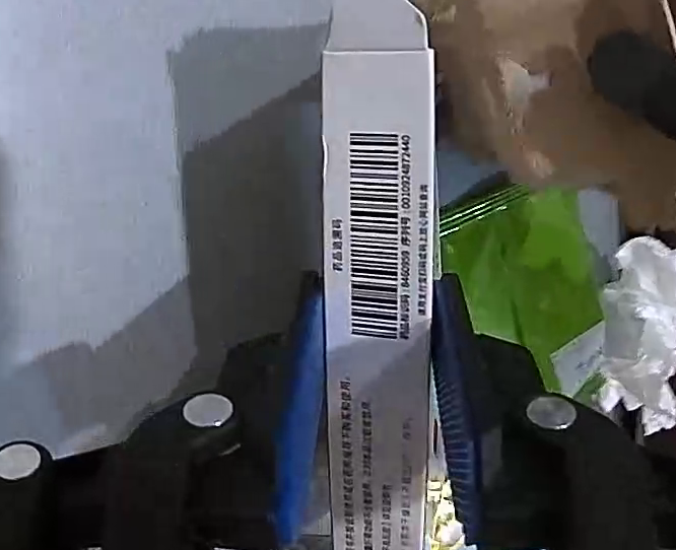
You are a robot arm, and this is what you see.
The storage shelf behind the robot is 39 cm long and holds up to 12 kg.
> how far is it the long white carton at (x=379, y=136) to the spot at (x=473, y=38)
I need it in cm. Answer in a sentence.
The distance separating the long white carton at (x=379, y=136) and the spot at (x=473, y=38) is roughly 6.8 cm.
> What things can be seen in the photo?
A white box with a barcode held by a black and blue gripper, a green packet, a crumpled white item and something brown.
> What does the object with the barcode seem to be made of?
It seems to be made of thin cardboard.
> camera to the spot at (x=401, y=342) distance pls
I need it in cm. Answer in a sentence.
In camera coordinates, the spot at (x=401, y=342) has a depth of 10.8 cm.
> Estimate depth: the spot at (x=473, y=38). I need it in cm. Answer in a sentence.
The spot at (x=473, y=38) appears at a camera distance of 14.8 cm.
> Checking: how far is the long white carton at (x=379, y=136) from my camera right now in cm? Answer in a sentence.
The estimated depth of the long white carton at (x=379, y=136) from the camera is 9.9 cm.
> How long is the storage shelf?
39 cm
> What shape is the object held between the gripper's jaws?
A long rectangular box
